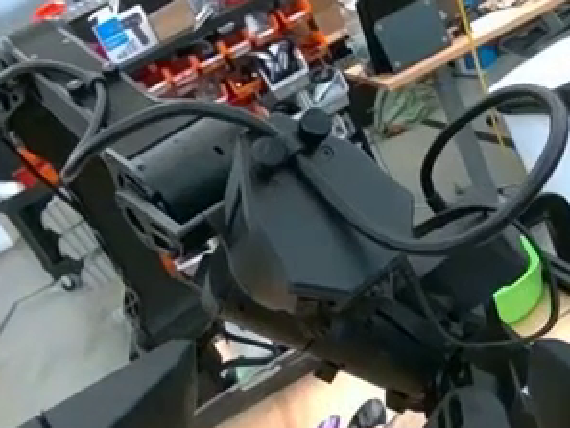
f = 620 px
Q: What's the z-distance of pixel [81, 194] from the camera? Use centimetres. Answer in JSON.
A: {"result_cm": 54.7}
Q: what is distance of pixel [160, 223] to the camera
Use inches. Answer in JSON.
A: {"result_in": 11.5}
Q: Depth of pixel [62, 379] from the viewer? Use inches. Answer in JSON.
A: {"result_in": 123.3}
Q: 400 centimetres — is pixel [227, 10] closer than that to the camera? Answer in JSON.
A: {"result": true}
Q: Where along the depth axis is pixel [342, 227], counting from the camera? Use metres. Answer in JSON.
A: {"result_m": 0.239}
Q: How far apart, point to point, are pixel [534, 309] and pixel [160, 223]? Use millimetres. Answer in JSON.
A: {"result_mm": 424}
